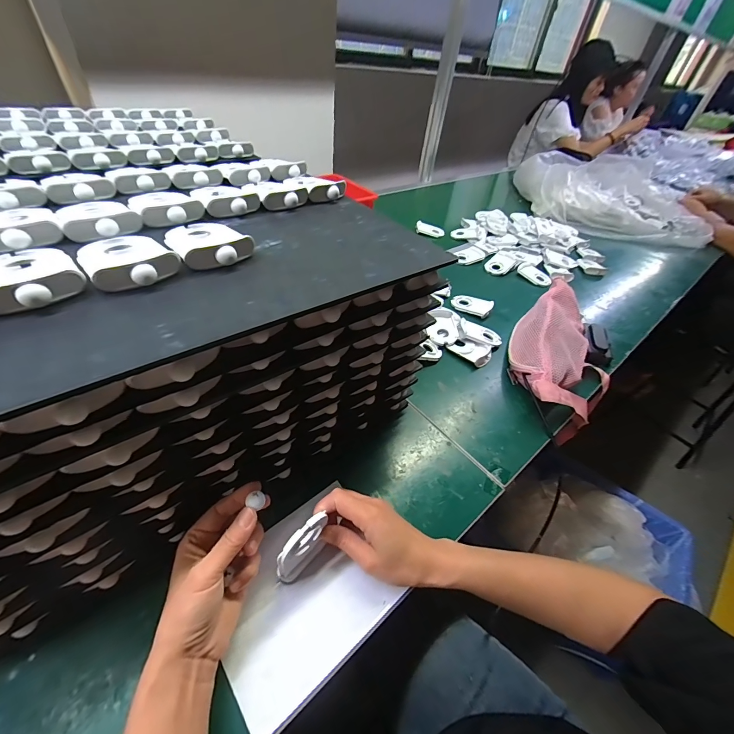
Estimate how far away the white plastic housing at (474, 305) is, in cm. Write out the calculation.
Edge pixels: (450, 301), (491, 310)
Actual span ≈ 9.1 cm
Apparent span = √((491 - 450)² + (310 - 301)²) = 42 px
Focal length ≈ 330 px
Distance from the camera = focal length · actual span / apparent span = 330 · 9.1 / 42 = 71.5 cm
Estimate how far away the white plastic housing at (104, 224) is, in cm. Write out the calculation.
Edge pixels: (61, 229), (138, 214)
Actual span ≈ 7.2 cm
Apparent span = √((138 - 61)² + (229 - 214)²) = 78 px
Distance from the camera = focal length · actual span / apparent span = 330 · 7.2 / 78 = 30.5 cm
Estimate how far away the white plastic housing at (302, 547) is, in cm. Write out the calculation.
Edge pixels: (328, 517), (277, 576)
Actual span ≈ 7.3 cm
Apparent span = √((328 - 277)² + (576 - 517)²) = 78 px
Distance from the camera = focal length · actual span / apparent span = 330 · 7.3 / 78 = 30.9 cm
